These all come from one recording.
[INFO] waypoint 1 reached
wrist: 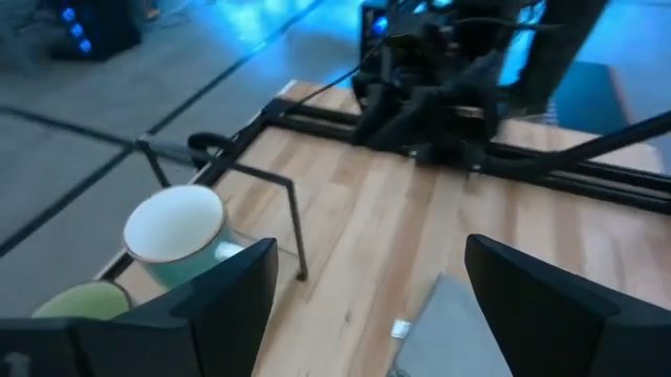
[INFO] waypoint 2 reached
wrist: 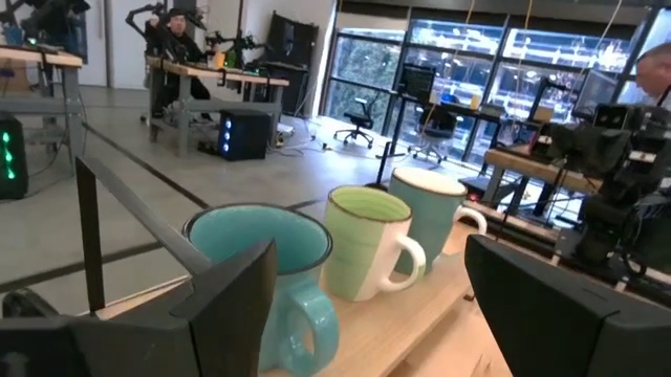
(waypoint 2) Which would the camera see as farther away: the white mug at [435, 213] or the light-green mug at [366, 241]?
the white mug
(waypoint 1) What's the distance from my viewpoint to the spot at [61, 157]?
1.90 m
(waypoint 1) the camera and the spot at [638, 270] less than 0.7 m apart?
yes
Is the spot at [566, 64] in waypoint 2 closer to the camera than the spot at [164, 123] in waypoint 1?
no
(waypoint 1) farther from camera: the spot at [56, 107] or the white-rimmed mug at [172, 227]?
the spot at [56, 107]
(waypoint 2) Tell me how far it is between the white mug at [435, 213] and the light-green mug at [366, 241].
0.12 m
